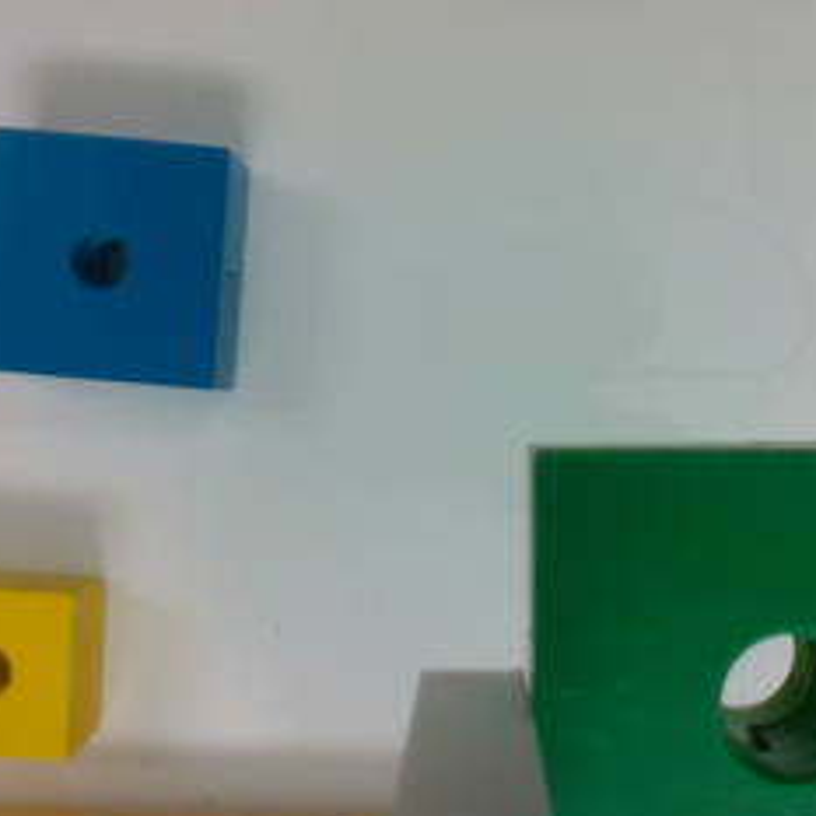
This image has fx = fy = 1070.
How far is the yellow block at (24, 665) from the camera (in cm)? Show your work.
True span: about 5.0 cm
Edge pixels: (24, 576), (24, 754)
Span in pixels = 754 - 576 = 178 px
Distance = focal length * true span / span in pixels = 1070 * 5.0 / 178 = 30.1 cm
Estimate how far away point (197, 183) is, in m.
0.30
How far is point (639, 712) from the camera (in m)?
0.10
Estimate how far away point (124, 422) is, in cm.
33.0
